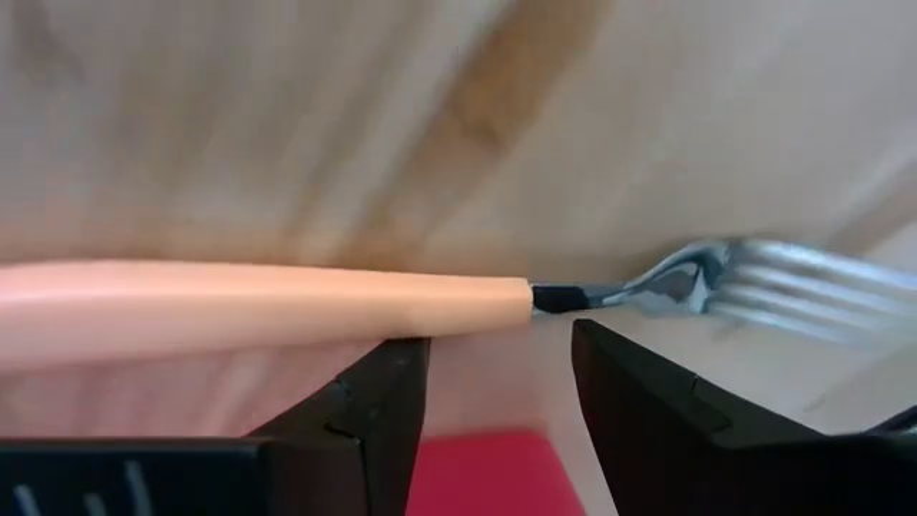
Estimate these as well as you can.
With respect to the gripper tips, the lateral displacement of the metal fork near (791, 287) is 79 millimeters to the right.
With respect to the gripper tips, the lateral displacement of the handle is 68 millimeters to the left.
From the hand camera's perspective, the metal fork is offset from the gripper centerline by 7 millimeters up.
The approach depth from the fingertips to the metal fork is about 18 millimeters.
